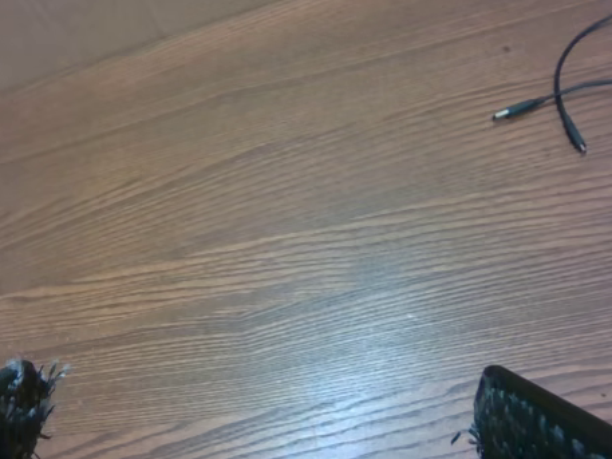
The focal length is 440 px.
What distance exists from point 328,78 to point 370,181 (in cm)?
16.0

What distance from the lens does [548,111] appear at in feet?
1.480

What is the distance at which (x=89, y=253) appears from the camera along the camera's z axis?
475 mm

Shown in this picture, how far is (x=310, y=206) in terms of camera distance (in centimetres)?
45.0

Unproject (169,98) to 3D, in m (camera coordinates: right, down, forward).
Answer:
(-0.184, -0.177, 0.570)

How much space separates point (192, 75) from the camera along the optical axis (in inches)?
22.95

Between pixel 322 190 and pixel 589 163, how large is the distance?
245mm

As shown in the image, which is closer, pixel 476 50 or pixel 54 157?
pixel 476 50

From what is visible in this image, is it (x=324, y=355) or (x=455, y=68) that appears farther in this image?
(x=455, y=68)

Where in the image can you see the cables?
(557,90)

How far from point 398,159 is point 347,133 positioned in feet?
0.217

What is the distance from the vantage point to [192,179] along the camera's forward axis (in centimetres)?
49.6

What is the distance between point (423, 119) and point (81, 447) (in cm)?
46.6

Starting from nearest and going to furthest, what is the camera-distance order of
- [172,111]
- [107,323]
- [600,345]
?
1. [600,345]
2. [107,323]
3. [172,111]

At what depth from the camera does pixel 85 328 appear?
1.414 feet

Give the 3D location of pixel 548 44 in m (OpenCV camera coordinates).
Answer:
(0.260, -0.199, 0.491)

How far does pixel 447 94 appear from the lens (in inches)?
19.07

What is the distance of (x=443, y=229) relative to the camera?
0.412m
